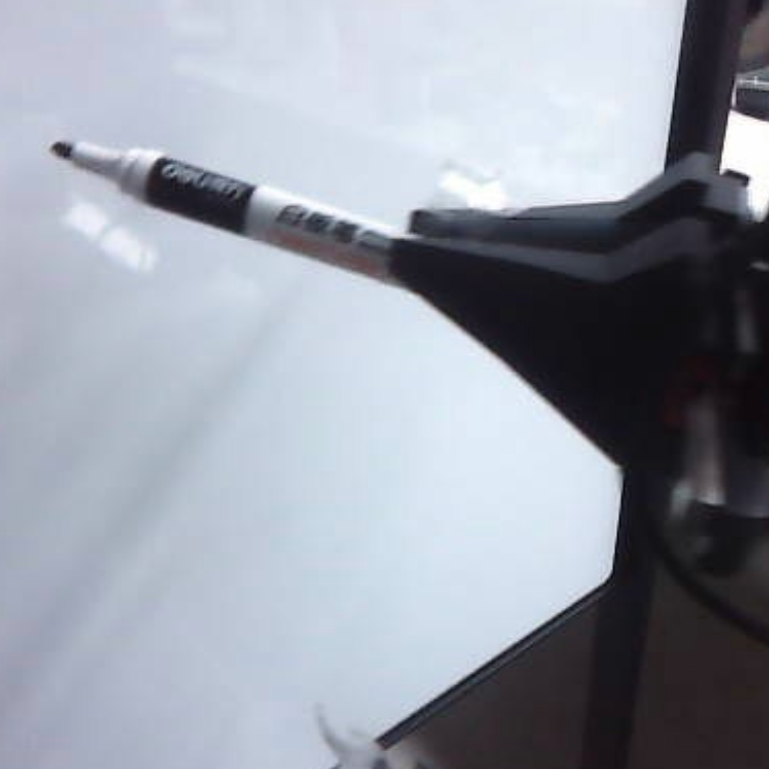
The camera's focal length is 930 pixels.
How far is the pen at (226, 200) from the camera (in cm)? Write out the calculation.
Actual size ≈ 1.3 cm
Edge pixels: (218, 227), (233, 180)
Apparent size = √((233 - 218)² + (227 - 180)²) = 49 px
Distance = focal length × actual size / apparent size = 930 × 1.3 / 49 = 24.7 cm
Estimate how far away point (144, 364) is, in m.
0.376
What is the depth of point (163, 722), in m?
0.465
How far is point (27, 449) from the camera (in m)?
0.356
